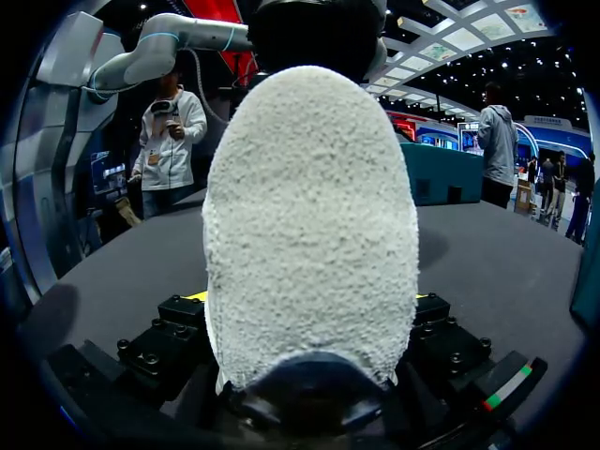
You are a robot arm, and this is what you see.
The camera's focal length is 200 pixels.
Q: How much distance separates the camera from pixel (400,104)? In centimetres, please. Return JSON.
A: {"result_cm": 489.9}
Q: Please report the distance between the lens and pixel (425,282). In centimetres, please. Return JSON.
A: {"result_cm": 15.2}
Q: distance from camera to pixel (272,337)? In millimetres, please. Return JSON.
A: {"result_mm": 42}
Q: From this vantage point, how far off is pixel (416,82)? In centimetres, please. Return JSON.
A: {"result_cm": 436.4}
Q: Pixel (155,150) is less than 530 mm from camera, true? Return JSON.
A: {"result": false}
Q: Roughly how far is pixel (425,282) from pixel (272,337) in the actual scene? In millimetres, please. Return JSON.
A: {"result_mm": 166}
